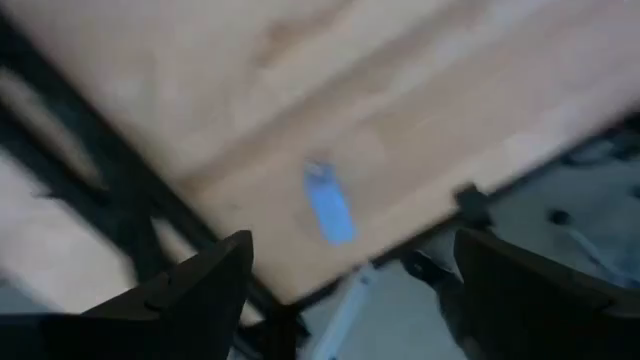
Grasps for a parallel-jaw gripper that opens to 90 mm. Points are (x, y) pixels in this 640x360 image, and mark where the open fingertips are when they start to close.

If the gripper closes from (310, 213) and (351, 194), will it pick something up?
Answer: Yes

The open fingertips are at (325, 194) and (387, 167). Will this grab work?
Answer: No

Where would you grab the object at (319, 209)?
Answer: [[305, 208], [353, 191]]

